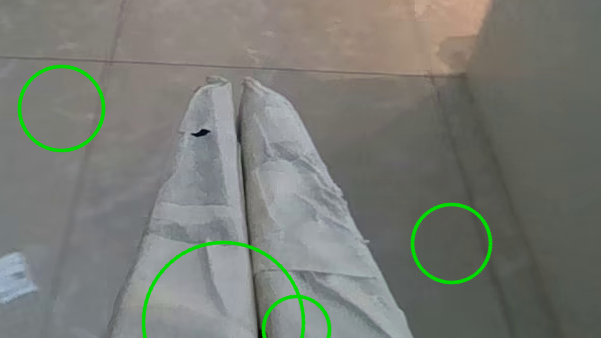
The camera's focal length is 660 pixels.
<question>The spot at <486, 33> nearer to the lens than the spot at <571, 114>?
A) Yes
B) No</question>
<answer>B</answer>
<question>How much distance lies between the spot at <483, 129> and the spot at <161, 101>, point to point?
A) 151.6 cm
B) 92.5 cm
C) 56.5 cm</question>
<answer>C</answer>
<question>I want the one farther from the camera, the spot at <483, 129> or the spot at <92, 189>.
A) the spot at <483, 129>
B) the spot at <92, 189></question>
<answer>A</answer>
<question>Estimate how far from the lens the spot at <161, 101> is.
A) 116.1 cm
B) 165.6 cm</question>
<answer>A</answer>
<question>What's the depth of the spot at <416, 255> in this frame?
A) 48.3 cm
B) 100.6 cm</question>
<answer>B</answer>
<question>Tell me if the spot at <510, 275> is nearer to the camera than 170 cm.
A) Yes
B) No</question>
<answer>A</answer>
